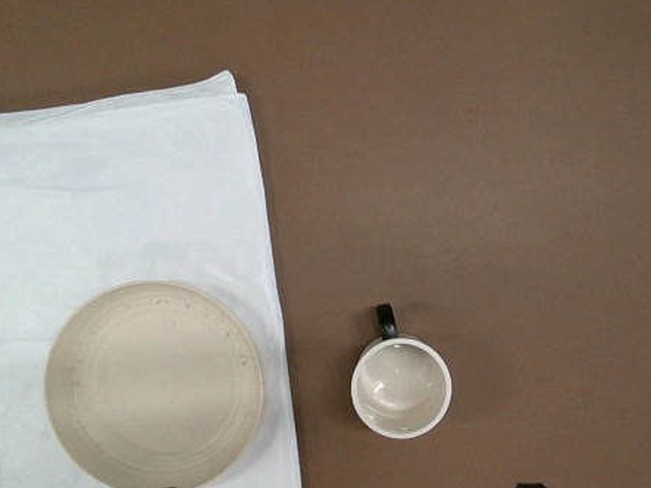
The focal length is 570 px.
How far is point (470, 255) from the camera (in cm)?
62.0
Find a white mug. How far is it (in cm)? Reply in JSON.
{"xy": [401, 388], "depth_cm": 61.4}
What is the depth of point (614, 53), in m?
0.616
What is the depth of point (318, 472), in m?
0.625
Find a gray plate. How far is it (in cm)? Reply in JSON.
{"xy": [155, 387], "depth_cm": 60.3}
